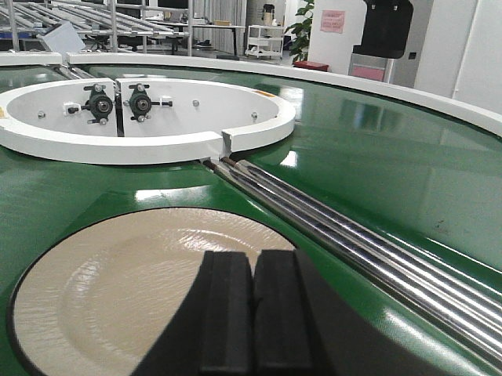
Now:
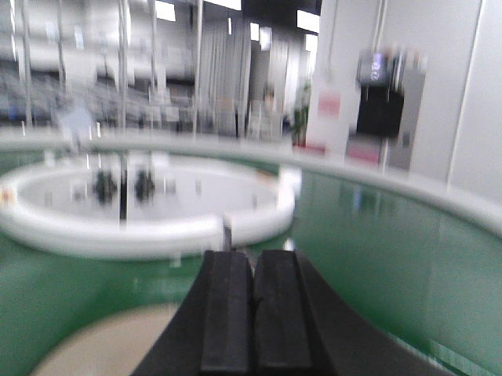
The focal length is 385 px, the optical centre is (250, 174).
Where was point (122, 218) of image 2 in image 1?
[121, 136]
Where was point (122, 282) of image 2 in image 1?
[123, 188]
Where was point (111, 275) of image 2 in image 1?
[111, 182]
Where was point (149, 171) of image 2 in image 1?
[144, 87]
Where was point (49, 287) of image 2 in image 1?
[49, 193]
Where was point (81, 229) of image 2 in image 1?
[77, 139]
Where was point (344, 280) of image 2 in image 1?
[344, 183]
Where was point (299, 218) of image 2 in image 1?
[299, 129]
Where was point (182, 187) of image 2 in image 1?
[179, 103]
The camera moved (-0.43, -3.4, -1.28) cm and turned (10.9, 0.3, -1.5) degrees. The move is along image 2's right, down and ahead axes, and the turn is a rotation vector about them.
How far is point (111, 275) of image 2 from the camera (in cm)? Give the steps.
Same point in image 1: (111, 182)
Lens distortion: small
With the camera's turn undone = (111, 182) rotated by (-10.9, -0.3, 1.5) degrees = (105, 253)
Shift in y = 253 - 275 = -22 px
Pixels from centre = 253 - 174 = 79 px
Depth = (focal length · move down - pixels from centre · move ahead) / shift = (385 · (-3.4) - 79 · (-1.28)) / (-22) = (-1309 - (-101.12)) / (-22) = -1207.88 / (-22) = 54.9 cm
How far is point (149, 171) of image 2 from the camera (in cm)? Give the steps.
Same point in image 1: (144, 87)
Lens distortion: small
With the camera's turn undone = (144, 87) rotated by (-10.9, -0.3, 1.5) degrees = (146, 159)
Shift in y = 159 - 171 = -12 px
Pixels from centre = 159 - 174 = -15 px
Depth = (focal length · move down - pixels from centre · move ahead) / shift = (385 · (-3.4) - (-15) · (-1.28)) / (-12) = (-1309 - 19.2) / (-12) = -1328.2 / (-12) = 110.7 cm
